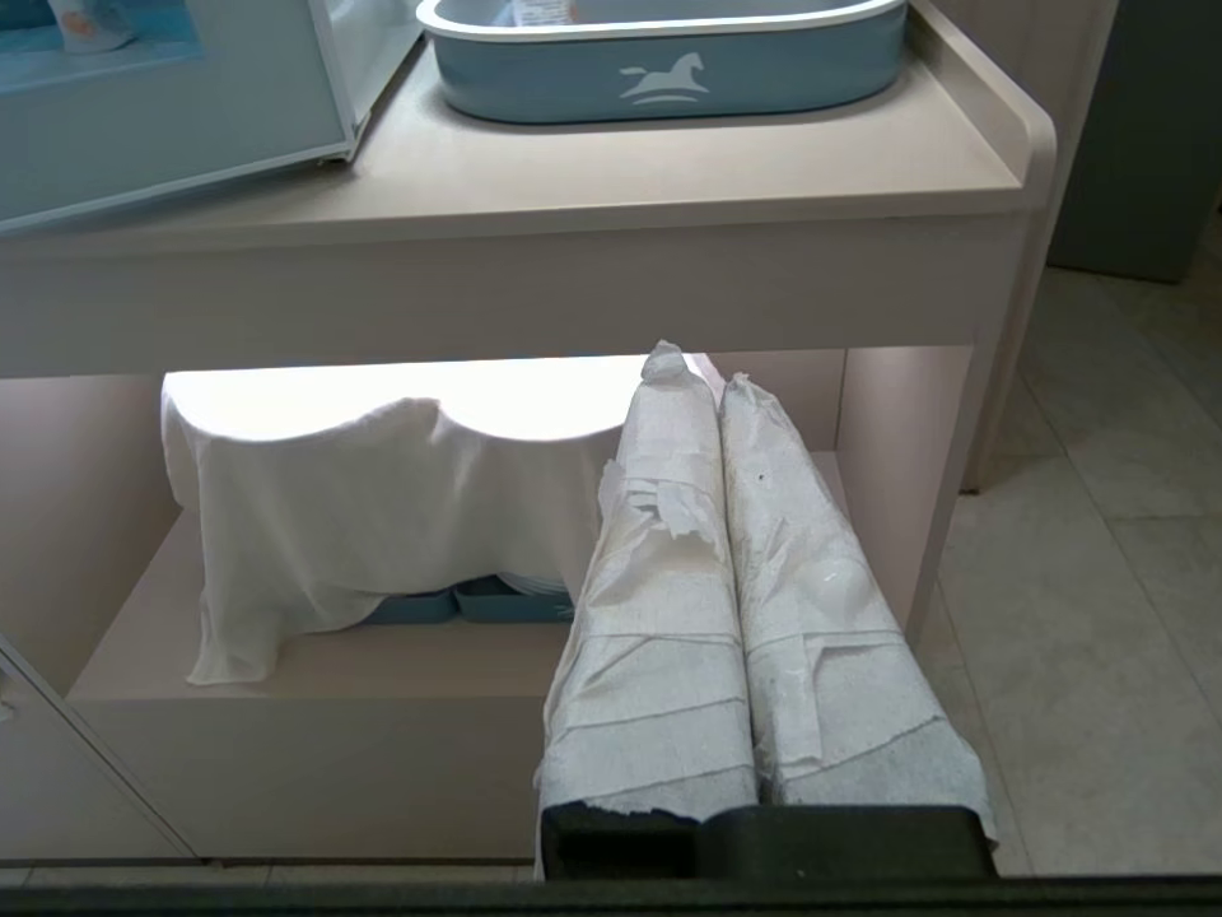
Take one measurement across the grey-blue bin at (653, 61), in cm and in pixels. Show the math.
Actual span ≈ 31.0 cm
Endpoints: (438, 61), (899, 61)
Span in pixels = 899 − 438 = 461 px
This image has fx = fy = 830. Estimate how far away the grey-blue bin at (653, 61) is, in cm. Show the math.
Distance = focal length × actual span ÷ span in pixels = 830 × 31.0 ÷ 461 = 55.8 cm
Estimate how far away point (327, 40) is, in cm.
46.7
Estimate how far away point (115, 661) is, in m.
0.848
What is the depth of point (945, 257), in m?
0.479
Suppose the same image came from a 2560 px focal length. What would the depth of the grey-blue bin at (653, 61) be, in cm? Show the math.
Distance = focal length × actual span ÷ span in pixels = 2560 × 31.0 ÷ 461 = 172.1 cm
